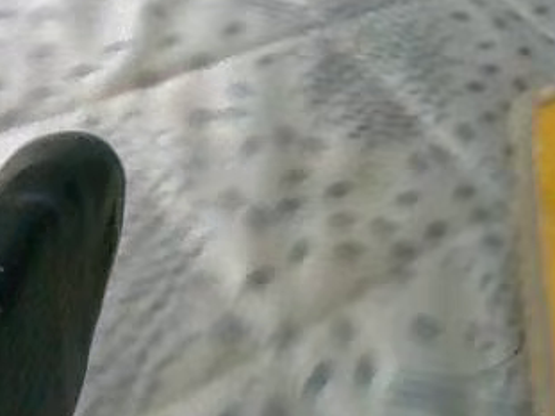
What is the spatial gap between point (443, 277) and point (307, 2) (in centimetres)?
12.9

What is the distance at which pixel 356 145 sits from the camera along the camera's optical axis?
252 mm

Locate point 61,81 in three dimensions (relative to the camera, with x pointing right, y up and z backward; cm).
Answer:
(-7.2, 4.2, -24.0)

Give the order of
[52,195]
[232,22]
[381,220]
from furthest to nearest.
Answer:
[232,22]
[381,220]
[52,195]

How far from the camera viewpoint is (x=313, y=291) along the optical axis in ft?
0.708

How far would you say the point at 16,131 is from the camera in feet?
0.739

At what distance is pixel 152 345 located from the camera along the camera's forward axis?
0.645ft

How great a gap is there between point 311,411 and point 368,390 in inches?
0.69

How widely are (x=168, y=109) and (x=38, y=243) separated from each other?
174 millimetres

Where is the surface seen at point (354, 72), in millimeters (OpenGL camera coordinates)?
(29, 52, -273)

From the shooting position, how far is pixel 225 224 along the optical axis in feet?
0.730

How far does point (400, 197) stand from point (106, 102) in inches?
4.04

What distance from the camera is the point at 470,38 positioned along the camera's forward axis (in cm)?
30.3

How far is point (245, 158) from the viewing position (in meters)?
0.239

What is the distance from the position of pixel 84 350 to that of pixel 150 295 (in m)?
0.110

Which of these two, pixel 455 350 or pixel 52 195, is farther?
pixel 455 350

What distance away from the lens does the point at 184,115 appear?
0.797 ft

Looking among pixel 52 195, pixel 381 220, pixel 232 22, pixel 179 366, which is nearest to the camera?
pixel 52 195

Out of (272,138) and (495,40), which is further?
(495,40)

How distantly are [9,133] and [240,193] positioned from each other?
0.073 m

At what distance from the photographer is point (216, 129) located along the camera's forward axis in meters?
0.242

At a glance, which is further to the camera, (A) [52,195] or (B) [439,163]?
(B) [439,163]

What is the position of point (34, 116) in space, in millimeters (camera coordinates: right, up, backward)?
(-76, 29, -229)
